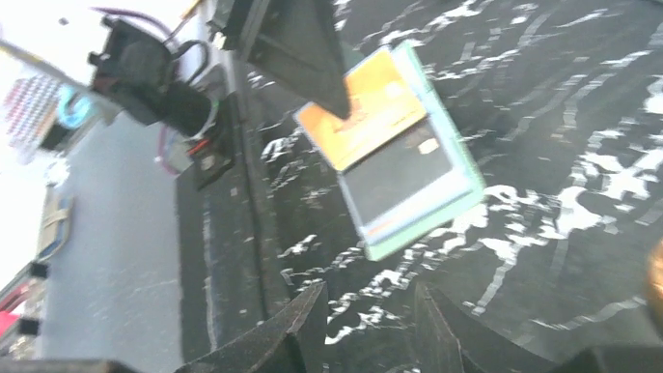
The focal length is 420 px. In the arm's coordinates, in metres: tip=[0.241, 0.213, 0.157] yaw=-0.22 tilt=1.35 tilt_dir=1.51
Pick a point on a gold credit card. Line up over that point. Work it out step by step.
Gold credit card: at (388, 108)
Spot straight below the gripper: (498, 346)
Gap right in the image ~ -0.041 m
Gap up in the image ~ 0.165 m
Image right, in the arm's axes = (cos(yaw), sin(yaw)) = (cos(-0.22), sin(-0.22)) = (0.976, -0.218)
Image up, in the arm's axes = (-sin(yaw), cos(yaw)) = (0.218, 0.976)
Move = gap right * image right + gap up * image up = -0.041 * (0.976, -0.218) + 0.165 * (0.218, 0.976) = (-0.004, 0.170) m
Target = tip + move = (0.241, 0.213) + (-0.004, 0.170) = (0.237, 0.383) m
Distance to move = sqrt((-0.004)**2 + 0.170**2) = 0.170 m
Already lined up (within 0.02 m)? 0.170 >= 0.02, so no
